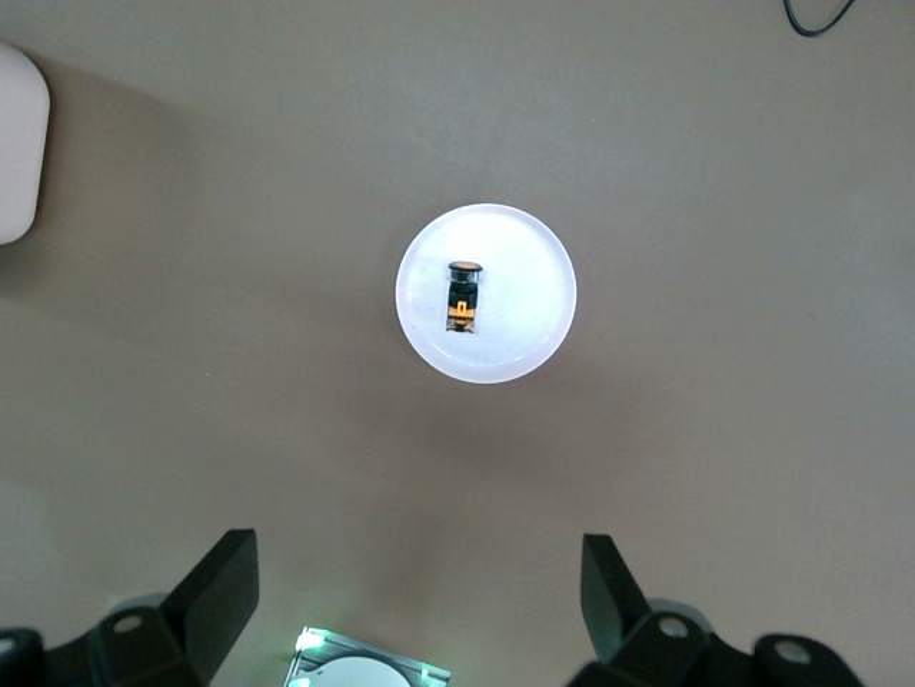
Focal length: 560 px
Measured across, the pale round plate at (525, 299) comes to 18.5 cm.
